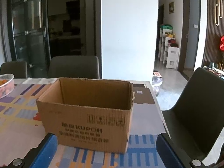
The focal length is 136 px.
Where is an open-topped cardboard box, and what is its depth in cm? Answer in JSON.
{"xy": [87, 119], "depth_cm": 29.6}
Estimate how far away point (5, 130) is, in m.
0.40
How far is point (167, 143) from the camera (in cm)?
9.3
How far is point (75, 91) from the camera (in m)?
0.44
